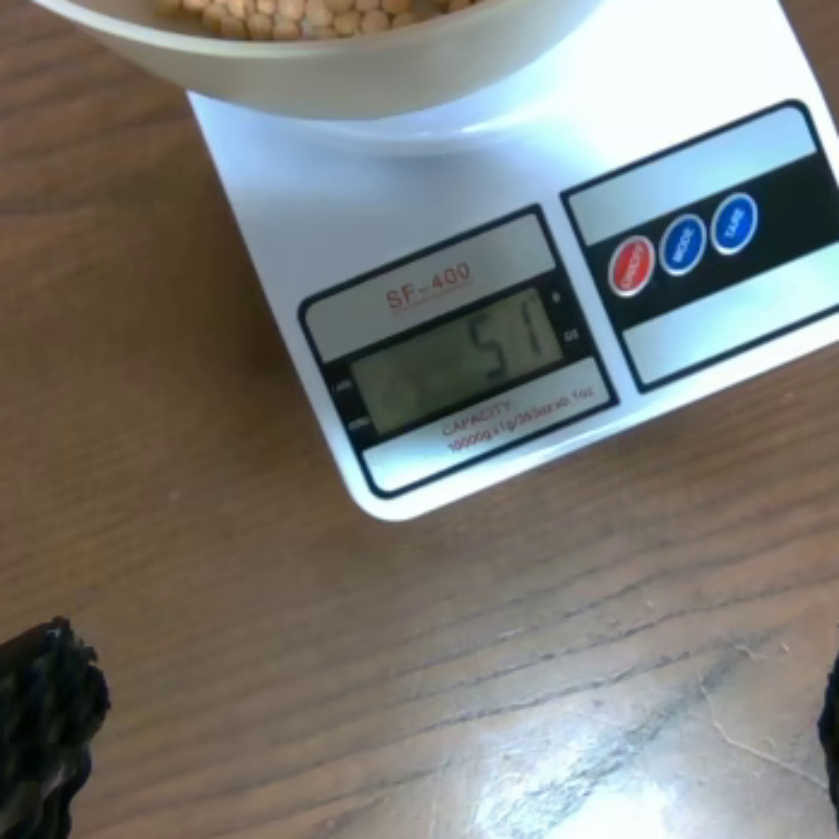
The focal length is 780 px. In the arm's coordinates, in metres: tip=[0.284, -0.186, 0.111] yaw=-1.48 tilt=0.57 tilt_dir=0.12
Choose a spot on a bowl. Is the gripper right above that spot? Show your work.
Bowl: pixel (400, 70)
Where the gripper would land: (471, 578)
Gap right in the picture ≈ -0.012 m
Gap up in the picture ≈ 0.093 m
Picture right, in the arm's axes = (cos(yaw), sin(yaw)) = (cos(-1.48), sin(-1.48)) = (0.091, -0.996)
Picture up, in the arm's axes = (-sin(yaw), cos(yaw)) = (0.996, 0.091)
Move = gap right × picture right + gap up × picture up = -0.012 × (0.091, -0.996) + 0.093 × (0.996, 0.091) = (0.092, 0.020) m
Target = tip + move = (0.284, -0.186) + (0.092, 0.020) = (0.376, -0.166) m
Distance to move = √(0.092² + 0.020²) = 0.094 m
Lined up (within 0.02 m)? 0.094 ≥ 0.02, so no
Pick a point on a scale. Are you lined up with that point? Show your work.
Scale: pixel (554, 251)
Where the gripper would land: (471, 578)
Gap right in the picture ≈ 0.021 m
Gap up in the picture ≈ 0.084 m
Picture right, in the arm's axes = (cos(yaw), sin(yaw)) = (cos(-1.48), sin(-1.48)) = (0.091, -0.996)
Picture up, in the arm's axes = (-sin(yaw), cos(yaw)) = (0.996, 0.091)
Move = gap right × picture right + gap up × picture up = 0.021 × (0.091, -0.996) + 0.084 × (0.996, 0.091) = (0.086, -0.013) m
Target = tip + move = (0.284, -0.186) + (0.086, -0.013) = (0.370, -0.199) m
Distance to move = √(0.086² + (-0.013)²) = 0.087 m
Lined up (within 0.02 m)? 0.087 ≥ 0.02, so no
